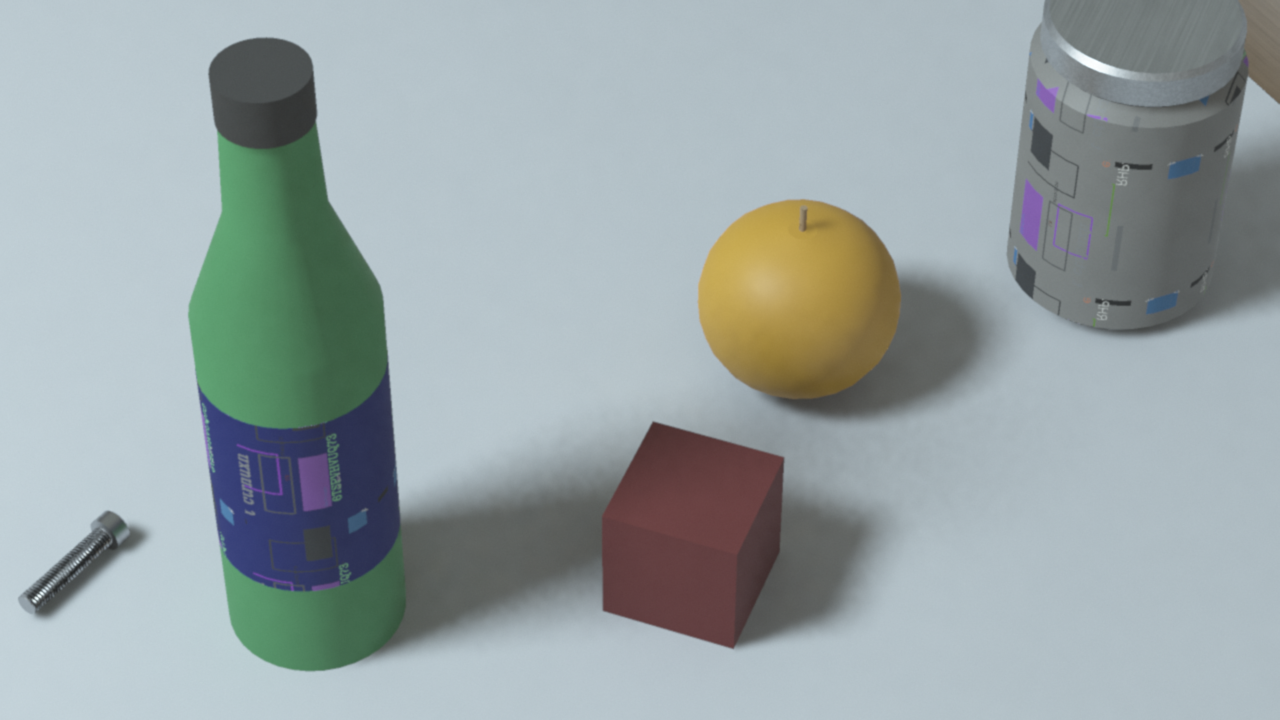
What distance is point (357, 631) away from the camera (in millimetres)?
1015

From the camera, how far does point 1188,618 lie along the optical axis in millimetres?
1040

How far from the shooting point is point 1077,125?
1.076 meters

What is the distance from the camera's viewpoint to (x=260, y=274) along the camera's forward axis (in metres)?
0.913

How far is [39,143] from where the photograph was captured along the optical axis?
1.216 meters

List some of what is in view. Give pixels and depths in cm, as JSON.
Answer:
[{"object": "jar", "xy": [1126, 156], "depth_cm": 107.5}, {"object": "bolt", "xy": [76, 560], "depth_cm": 104.5}]

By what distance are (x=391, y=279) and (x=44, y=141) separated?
0.533 ft

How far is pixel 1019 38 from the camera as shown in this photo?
4.149 ft

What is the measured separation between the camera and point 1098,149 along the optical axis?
107.7 centimetres

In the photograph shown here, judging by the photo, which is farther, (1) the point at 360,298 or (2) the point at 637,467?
(2) the point at 637,467

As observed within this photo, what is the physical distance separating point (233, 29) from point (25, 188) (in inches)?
4.82

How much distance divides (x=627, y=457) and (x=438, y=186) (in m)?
0.164

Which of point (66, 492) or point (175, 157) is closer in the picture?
point (66, 492)

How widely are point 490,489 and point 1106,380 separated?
9.01 inches

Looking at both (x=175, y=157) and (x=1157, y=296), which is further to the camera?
(x=175, y=157)

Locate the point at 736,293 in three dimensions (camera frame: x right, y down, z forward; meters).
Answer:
(0.034, -0.023, 1.075)

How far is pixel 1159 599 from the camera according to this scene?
3.431ft

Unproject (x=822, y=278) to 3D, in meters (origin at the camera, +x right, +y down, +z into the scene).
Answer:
(0.063, -0.028, 1.069)
